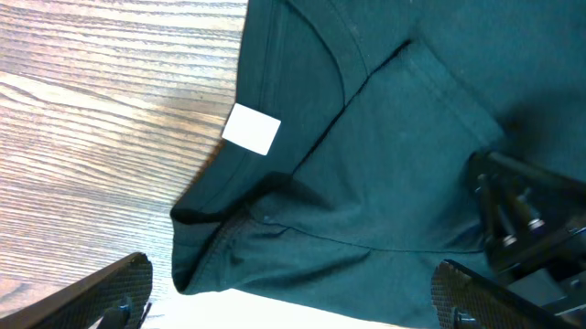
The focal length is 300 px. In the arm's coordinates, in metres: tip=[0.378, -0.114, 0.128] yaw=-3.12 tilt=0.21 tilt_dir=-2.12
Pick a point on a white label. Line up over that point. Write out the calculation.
White label: at (251, 128)
Spot straight below the gripper: (272, 159)
Offset right in the image ~ -0.015 m
Offset up in the image ~ 0.024 m
Image right, in the arm's axes = (cos(yaw), sin(yaw)) = (cos(-3.12), sin(-3.12)) = (-1.000, -0.022)
Image up, in the arm's axes = (-sin(yaw), cos(yaw)) = (0.022, -1.000)
Move = offset right * image right + offset up * image up = -0.015 * (-1.000, -0.022) + 0.024 * (0.022, -1.000) = (0.016, -0.024) m
Target = tip + move = (0.378, -0.114) + (0.016, -0.024) = (0.394, -0.138) m
Length of the move = sqrt(0.016**2 + (-0.024)**2) = 0.029 m
Already lined up (within 0.02 m)? 0.029 >= 0.02, so no
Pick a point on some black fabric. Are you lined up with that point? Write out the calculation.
Black fabric: at (401, 83)
Spot straight below the gripper: (272, 159)
Offset right in the image ~ 0.095 m
Offset up in the image ~ 0.057 m
Image right, in the arm's axes = (cos(yaw), sin(yaw)) = (cos(-3.12), sin(-3.12)) = (-1.000, -0.022)
Image up, in the arm's axes = (-sin(yaw), cos(yaw)) = (0.022, -1.000)
Move = offset right * image right + offset up * image up = 0.095 * (-1.000, -0.022) + 0.057 * (0.022, -1.000) = (-0.094, -0.059) m
Target = tip + move = (0.378, -0.114) + (-0.094, -0.059) = (0.284, -0.173) m
Length of the move = sqrt((-0.094)**2 + (-0.059)**2) = 0.111 m
Lined up (within 0.02 m)? 0.111 >= 0.02, so no
